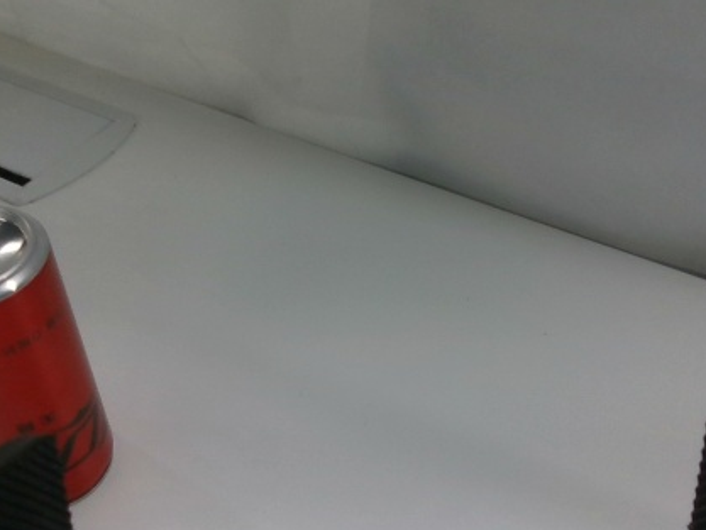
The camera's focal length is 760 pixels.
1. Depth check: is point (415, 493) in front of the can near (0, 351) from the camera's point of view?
No.
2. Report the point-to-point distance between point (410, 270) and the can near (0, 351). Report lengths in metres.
Approx. 0.286 m.
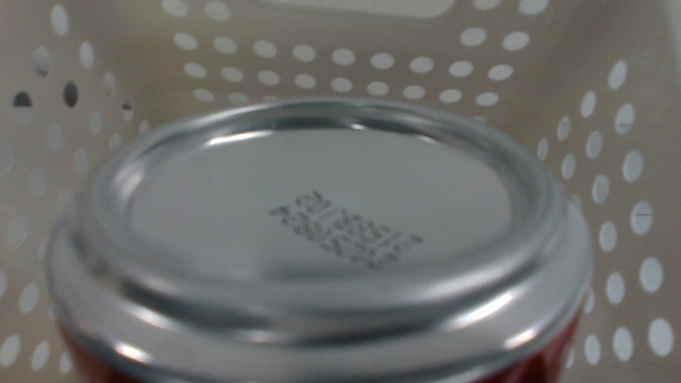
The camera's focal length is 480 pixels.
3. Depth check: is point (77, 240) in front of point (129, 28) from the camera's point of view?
No.
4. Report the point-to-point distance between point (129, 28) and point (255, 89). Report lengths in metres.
Approx. 0.054 m.
